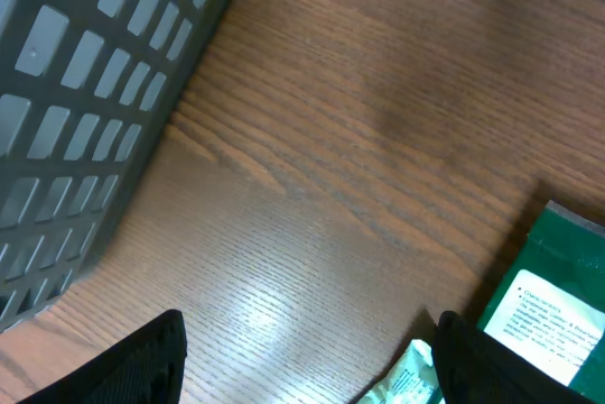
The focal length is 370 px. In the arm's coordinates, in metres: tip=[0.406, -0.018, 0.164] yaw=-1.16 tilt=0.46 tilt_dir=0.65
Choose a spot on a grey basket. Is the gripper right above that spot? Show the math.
Grey basket: pixel (68, 69)
Where the gripper would land: (332, 246)
Offset right in the picture: about -0.108 m
Offset up in the picture: about 0.090 m
Picture right, in the arm's axes = (cos(yaw), sin(yaw)) = (cos(-1.16), sin(-1.16)) = (0.399, -0.917)
Picture up, in the arm's axes = (-sin(yaw), cos(yaw)) = (0.917, 0.399)
Move = offset right * picture right + offset up * picture up = -0.108 * (0.399, -0.917) + 0.090 * (0.917, 0.399) = (0.039, 0.135) m
Target = tip + move = (0.406, -0.018) + (0.039, 0.135) = (0.445, 0.117) m
Distance to move = sqrt(0.039^2 + 0.135^2) = 0.141 m
Lined up (within 0.02 m)? 0.141 >= 0.02, so no
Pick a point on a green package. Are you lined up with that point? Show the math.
Green package: pixel (574, 312)
Where the gripper would land: (332, 246)
Offset right in the picture: about 0.141 m
Offset up in the picture: about -0.029 m
Picture right, in the arm's axes = (cos(yaw), sin(yaw)) = (cos(-1.16), sin(-1.16)) = (0.399, -0.917)
Picture up, in the arm's axes = (-sin(yaw), cos(yaw)) = (0.917, 0.399)
Move = offset right * picture right + offset up * picture up = 0.141 * (0.399, -0.917) + (-0.029) * (0.917, 0.399) = (0.030, -0.141) m
Target = tip + move = (0.406, -0.018) + (0.030, -0.141) = (0.436, -0.159) m
Distance to move = sqrt(0.030^2 + (-0.141)^2) = 0.144 m
Lined up (within 0.02 m)? 0.144 >= 0.02, so no
